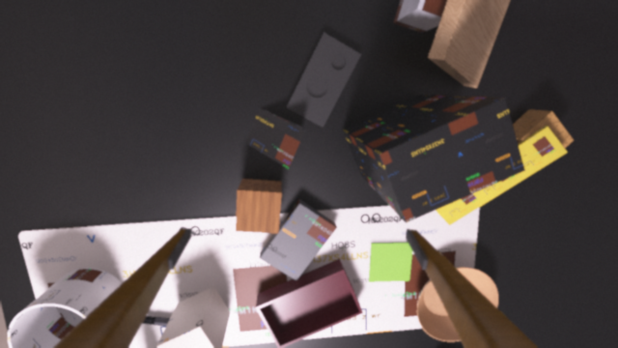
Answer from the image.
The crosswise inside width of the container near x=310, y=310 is 0.07 m.
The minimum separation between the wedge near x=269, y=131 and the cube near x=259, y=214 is 0.03 m.
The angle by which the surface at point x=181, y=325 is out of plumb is 0°.
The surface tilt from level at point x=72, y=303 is 89°.
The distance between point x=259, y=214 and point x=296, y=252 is 0.10 m.
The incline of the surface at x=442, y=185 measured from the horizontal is 0°.
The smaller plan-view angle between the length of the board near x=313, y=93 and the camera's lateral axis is 62°.
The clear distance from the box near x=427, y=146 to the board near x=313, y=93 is 0.03 m.
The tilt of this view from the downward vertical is 15°.
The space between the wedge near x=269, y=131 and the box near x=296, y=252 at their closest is 0.06 m.
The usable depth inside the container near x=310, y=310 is 0.03 m.
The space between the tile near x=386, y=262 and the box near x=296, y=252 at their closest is 0.07 m.
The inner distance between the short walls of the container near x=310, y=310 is 0.13 m.
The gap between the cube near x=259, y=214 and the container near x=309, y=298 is 0.10 m.
